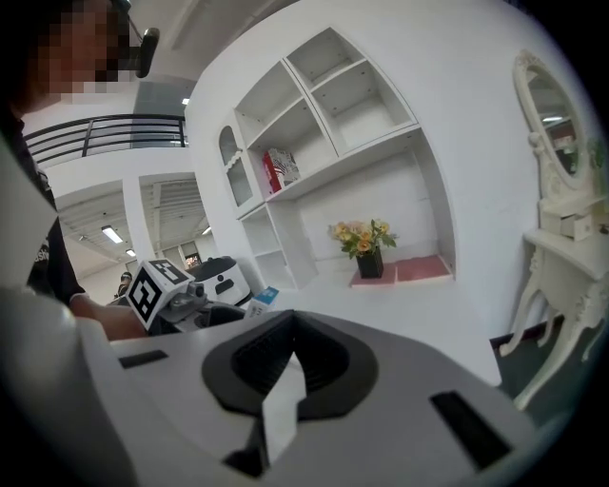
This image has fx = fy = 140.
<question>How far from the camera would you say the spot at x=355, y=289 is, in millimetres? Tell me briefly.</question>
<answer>Looks like 584 mm.</answer>
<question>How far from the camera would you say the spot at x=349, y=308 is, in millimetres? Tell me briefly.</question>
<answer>Looks like 483 mm.</answer>
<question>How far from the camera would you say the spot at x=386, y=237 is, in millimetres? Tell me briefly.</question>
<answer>Looks like 443 mm.</answer>
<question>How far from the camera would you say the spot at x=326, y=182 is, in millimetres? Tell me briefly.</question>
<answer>Looks like 731 mm.</answer>
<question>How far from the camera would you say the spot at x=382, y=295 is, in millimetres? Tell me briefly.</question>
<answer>Looks like 473 mm.</answer>
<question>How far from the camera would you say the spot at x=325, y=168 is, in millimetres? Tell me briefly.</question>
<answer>Looks like 510 mm.</answer>
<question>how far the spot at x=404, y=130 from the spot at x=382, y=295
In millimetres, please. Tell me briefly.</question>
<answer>Estimated: 562 mm.</answer>
